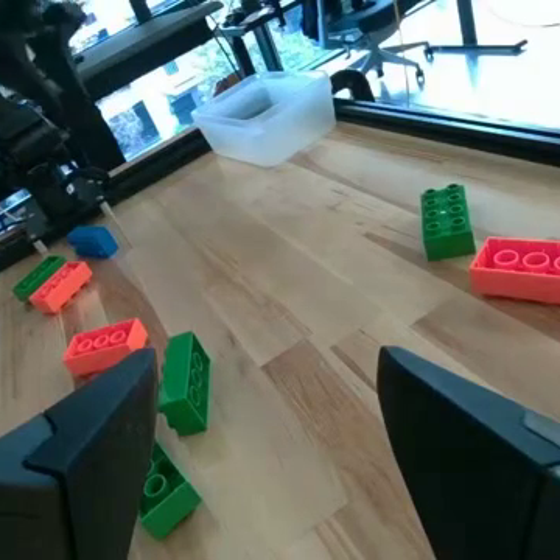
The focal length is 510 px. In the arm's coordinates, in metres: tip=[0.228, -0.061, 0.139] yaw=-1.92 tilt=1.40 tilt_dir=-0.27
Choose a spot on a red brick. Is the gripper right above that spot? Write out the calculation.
Red brick: at (537, 266)
Going straight down, the gripper lands: below the image
Error right in the image ~ 0.125 m
Error up in the image ~ 0.165 m
Image right, in the arm's axes = (cos(yaw), sin(yaw)) = (cos(-1.92), sin(-1.92)) = (-0.342, -0.940)
Image up, in the arm's axes = (-sin(yaw), cos(yaw)) = (0.940, -0.342)
Move = error right * image right + error up * image up = 0.125 * (-0.342, -0.940) + 0.165 * (0.940, -0.342) = (0.112, -0.174) m
New position = tip + move = (0.228, -0.061) + (0.112, -0.174) = (0.340, -0.235) m
Length of the move = sqrt(0.112**2 + (-0.174)**2) = 0.207 m
Lined up (within 0.02 m)? 0.207 >= 0.02, so no
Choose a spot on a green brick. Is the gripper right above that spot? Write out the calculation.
Green brick: at (445, 221)
Going straight down, the gripper lands: below the image
Error right in the image ~ 0.103 m
Error up in the image ~ 0.244 m
Image right, in the arm's axes = (cos(yaw), sin(yaw)) = (cos(-1.92), sin(-1.92)) = (-0.342, -0.940)
Image up, in the arm's axes = (-sin(yaw), cos(yaw)) = (0.940, -0.342)
Move = error right * image right + error up * image up = 0.103 * (-0.342, -0.940) + 0.244 * (0.940, -0.342) = (0.194, -0.180) m
New position = tip + move = (0.228, -0.061) + (0.194, -0.180) = (0.422, -0.241) m
Length of the move = sqrt(0.194**2 + (-0.180)**2) = 0.265 m
Lined up (within 0.02 m)? 0.265 >= 0.02, so no
